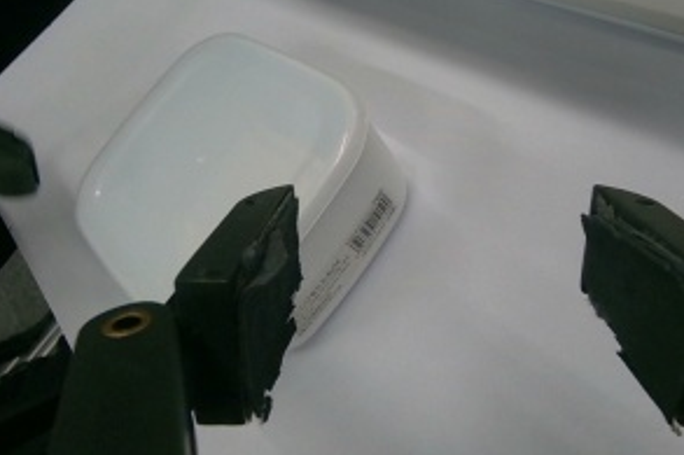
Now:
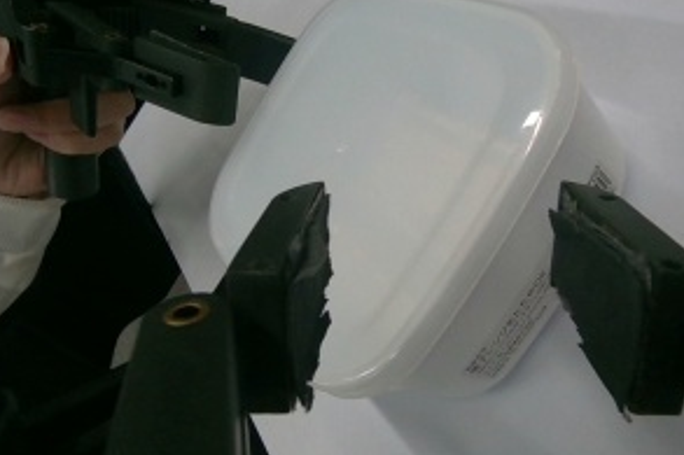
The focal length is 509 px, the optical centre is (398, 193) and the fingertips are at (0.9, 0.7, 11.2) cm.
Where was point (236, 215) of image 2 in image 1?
[104, 208]
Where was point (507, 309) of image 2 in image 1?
[311, 284]
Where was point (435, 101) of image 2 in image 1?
[276, 128]
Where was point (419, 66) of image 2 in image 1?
[266, 101]
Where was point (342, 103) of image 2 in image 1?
[204, 123]
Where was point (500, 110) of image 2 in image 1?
[318, 139]
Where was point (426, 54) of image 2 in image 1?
[272, 93]
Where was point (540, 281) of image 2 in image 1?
[337, 266]
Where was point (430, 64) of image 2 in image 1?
[275, 100]
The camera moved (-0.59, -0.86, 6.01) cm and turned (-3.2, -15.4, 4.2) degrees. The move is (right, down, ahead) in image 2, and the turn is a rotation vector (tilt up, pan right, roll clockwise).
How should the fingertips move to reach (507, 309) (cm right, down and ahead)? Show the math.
Same point in image 1: (311, 284)
Lens distortion: small
Without the rotation = (311, 284) rotated by (3.2, 15.4, -4.2) degrees = (455, 255)
Disparity in y = 255 - 309 = -54 px
Pixels from centre = 255 - 193 = 62 px
Depth = (focal length · move down - pixels from centre · move ahead) / disparity = (509 · (-0.86) - 62 · 6.01) / (-54) = (-437.74 - 372.62) / (-54) = -810.36 / (-54) = 15.0 cm
Right of the camera = (x - centre x) · depth / focal length = (507 - 398) · 15.0 / 509 = 3.2 cm
Down from the camera = (y - centre y) · depth / focal length = (309 - 193) · 15.0 / 509 = 3.4 cm
From the fingertips = (right, down, depth) - fingertips = (3.2, 3.4, 15.0) - (0.9, 0.7, 11.2) = (2.3, 2.7, 3.8) cm
If I closed now, would that point be between the fingertips? no
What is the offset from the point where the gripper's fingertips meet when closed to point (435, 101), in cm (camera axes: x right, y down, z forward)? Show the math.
Same point in image 1: (276, 128)
Lens distortion: small
Without the rotation = (276, 128) rotated by (3.2, 15.4, -4.2) degrees = (409, 105)
Disparity in x = 409 - 435 = -26 px
Pixels from centre = 409 - 398 = 11 px
Depth = (focal length · move right - pixels from centre · move ahead) / disparity = (509 · (-0.59) - 11 · 6.01) / (-26) = (-300.31 - 66.11) / (-26) = -366.42 / (-26) = 14.1 cm
Right of the camera = (x - centre x) · depth / focal length = (435 - 398) · 14.1 / 509 = 1.0 cm
Down from the camera = (y - centre y) · depth / focal length = (101 - 193) · 14.1 / 509 = -2.5 cm
From the fingertips = (right, down, depth) - fingertips = (1.0, -2.5, 14.1) - (0.9, 0.7, 11.2) = (0.1, -3.2, 2.9) cm
If I closed now, would that point be between the fingertips? no
